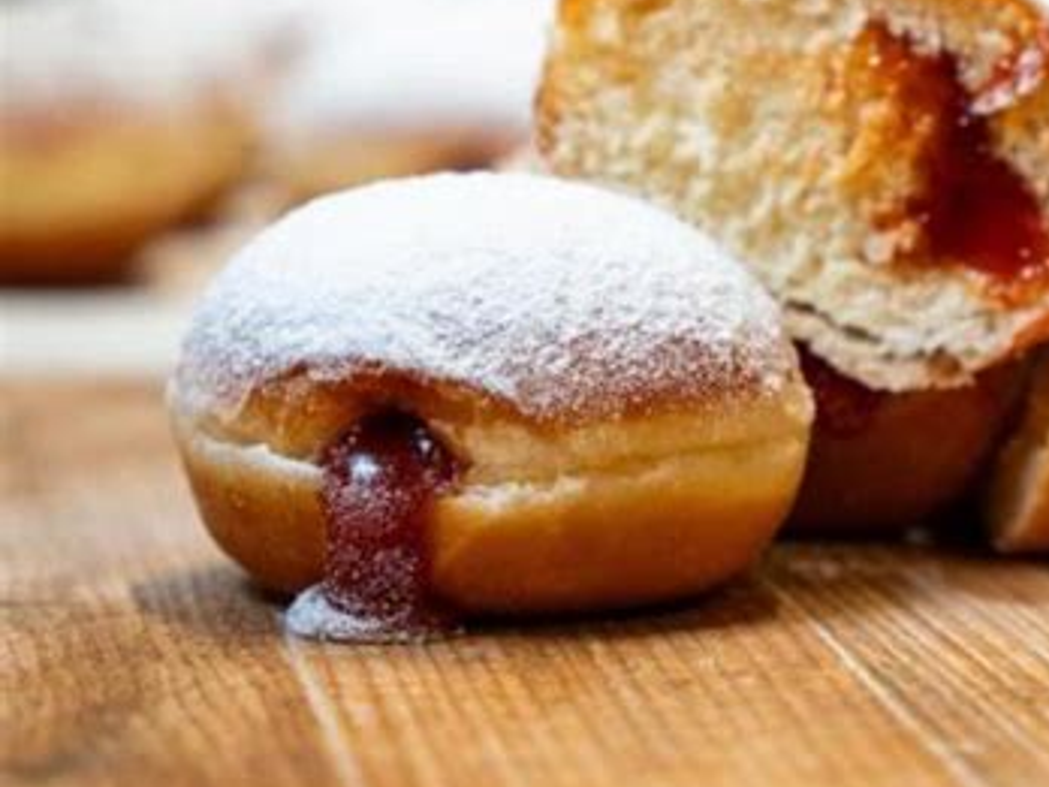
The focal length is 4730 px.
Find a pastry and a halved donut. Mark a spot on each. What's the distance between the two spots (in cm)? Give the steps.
Pastry: pixel (486, 408), depth ≈ 63.7 cm
Halved donut: pixel (845, 122), depth ≈ 68.1 cm
Gap across the image ≈ 6.3 cm
Depth gap = 68.1 - 63.7 = 4.4 cm
Straight-line distance = √(gap across the image² + depth gap²) = √(6.3² + 4.4²) = 7.7 cm
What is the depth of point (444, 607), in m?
0.650
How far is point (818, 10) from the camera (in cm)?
68.4
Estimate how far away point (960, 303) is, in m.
0.681
